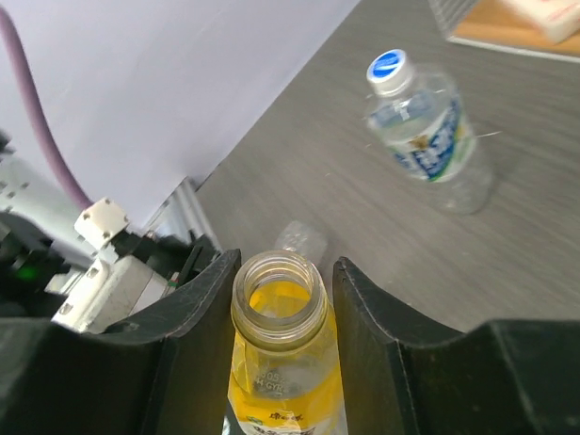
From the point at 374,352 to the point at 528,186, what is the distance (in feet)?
1.233

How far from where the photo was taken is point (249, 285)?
5.56 inches

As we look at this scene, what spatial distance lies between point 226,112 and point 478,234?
1.901 feet

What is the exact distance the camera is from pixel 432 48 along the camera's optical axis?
0.531 meters

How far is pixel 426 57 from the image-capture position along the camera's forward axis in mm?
530

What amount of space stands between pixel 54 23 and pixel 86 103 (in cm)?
13.2

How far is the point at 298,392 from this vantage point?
0.145 m

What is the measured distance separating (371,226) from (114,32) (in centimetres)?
55.0

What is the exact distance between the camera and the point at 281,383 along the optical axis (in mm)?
143

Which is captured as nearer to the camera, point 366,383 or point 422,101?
point 366,383

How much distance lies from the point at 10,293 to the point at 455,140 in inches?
14.16

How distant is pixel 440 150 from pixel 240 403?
25.0cm

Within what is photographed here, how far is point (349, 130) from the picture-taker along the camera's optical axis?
1.858 feet

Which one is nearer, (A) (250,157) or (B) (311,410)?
(B) (311,410)

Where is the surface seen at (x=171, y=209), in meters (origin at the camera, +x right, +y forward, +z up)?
(-0.258, 0.809, 0.018)

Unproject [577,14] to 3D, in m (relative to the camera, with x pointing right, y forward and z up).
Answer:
(0.295, 0.373, 0.208)

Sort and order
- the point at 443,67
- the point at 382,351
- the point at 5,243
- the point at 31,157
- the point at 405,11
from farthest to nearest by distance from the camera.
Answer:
the point at 31,157
the point at 405,11
the point at 443,67
the point at 5,243
the point at 382,351

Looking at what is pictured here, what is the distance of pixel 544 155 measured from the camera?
0.367 m

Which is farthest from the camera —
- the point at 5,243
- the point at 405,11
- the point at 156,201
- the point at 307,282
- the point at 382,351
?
the point at 156,201

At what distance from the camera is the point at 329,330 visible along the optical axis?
0.142 metres

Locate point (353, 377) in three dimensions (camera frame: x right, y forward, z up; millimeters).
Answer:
(15, 89, -39)

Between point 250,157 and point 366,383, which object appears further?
point 250,157

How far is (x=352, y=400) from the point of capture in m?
0.091
